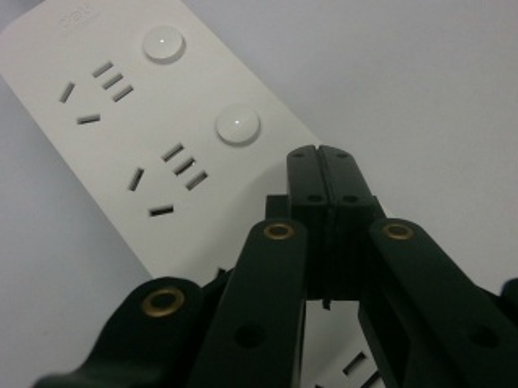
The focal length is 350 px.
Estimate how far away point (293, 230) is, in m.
0.076
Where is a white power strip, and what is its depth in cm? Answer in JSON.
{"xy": [172, 133], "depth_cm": 11.8}
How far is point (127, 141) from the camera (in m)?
0.117
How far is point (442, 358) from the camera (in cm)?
5.0
